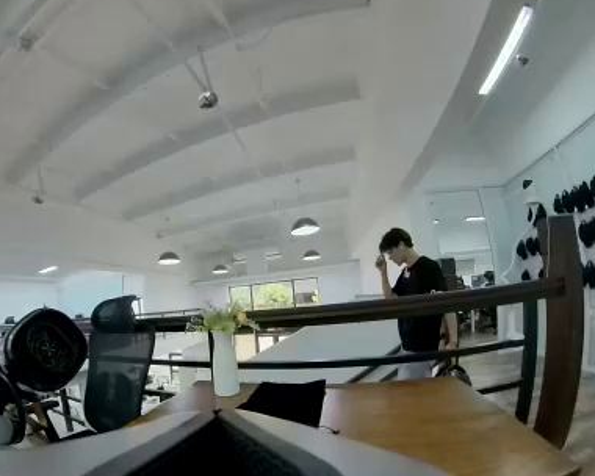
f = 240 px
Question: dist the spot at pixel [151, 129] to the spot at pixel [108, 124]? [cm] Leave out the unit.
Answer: 63.9

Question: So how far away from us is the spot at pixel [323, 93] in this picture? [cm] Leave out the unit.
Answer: 354.9

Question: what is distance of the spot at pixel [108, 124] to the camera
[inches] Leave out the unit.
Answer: 106.6

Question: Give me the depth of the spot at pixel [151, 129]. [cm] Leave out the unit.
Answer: 314.5

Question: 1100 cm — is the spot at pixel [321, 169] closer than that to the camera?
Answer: yes

